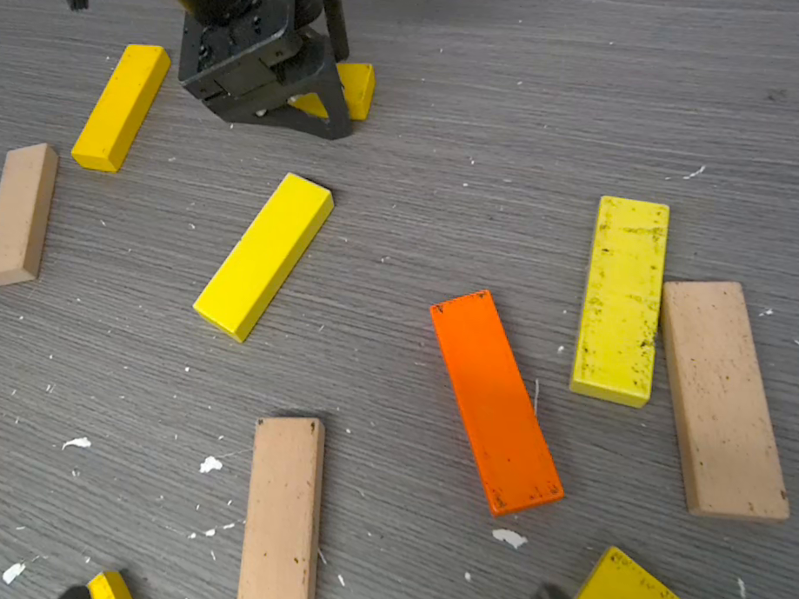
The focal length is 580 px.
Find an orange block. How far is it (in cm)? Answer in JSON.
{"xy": [511, 450], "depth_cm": 23.7}
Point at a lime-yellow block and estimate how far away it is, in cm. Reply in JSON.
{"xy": [250, 276], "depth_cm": 30.2}
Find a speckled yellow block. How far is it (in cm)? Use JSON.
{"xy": [627, 255], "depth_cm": 26.0}
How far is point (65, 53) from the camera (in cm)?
45.1
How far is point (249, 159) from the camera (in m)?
0.358
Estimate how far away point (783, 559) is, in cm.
21.2
